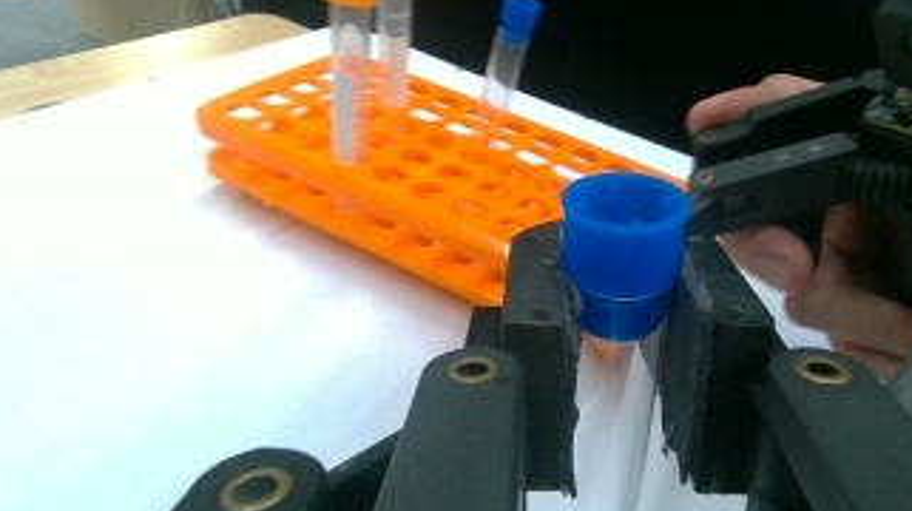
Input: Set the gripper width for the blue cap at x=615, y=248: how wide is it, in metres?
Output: 0.017 m
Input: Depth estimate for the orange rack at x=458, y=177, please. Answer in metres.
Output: 0.314 m
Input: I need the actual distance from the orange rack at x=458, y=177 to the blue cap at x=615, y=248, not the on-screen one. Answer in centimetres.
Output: 23.6 cm
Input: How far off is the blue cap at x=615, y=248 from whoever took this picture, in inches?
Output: 3.5 in
